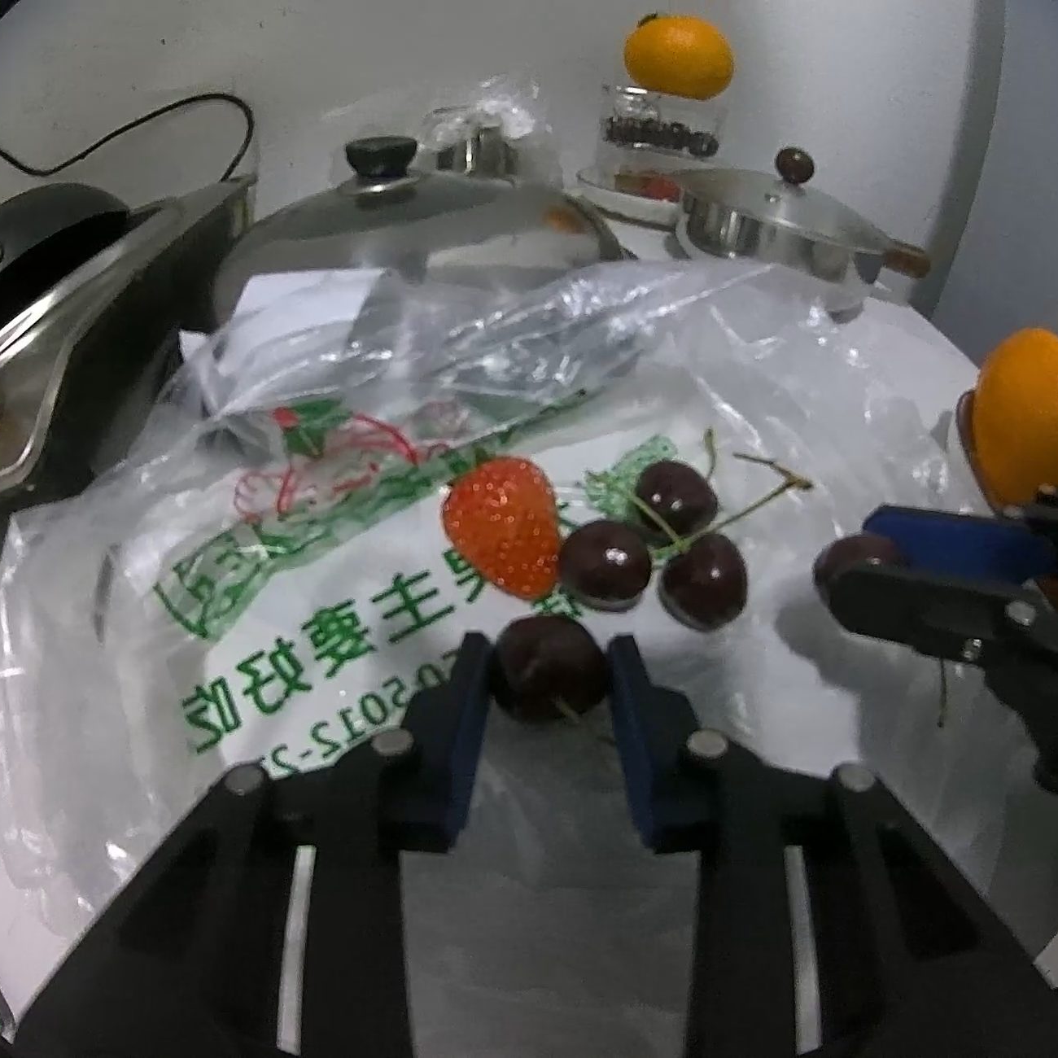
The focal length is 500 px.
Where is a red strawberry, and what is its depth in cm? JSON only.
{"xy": [500, 512], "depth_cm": 13.6}
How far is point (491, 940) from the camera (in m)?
0.088
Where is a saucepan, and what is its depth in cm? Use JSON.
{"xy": [736, 211], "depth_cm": 23.8}
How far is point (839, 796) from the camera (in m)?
0.060
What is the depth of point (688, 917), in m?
0.091
